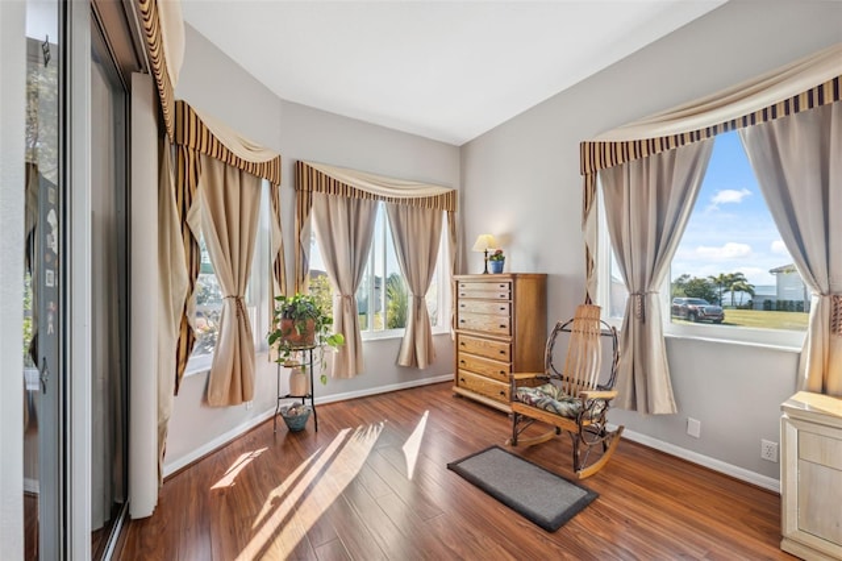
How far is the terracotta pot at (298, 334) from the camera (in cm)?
287.1
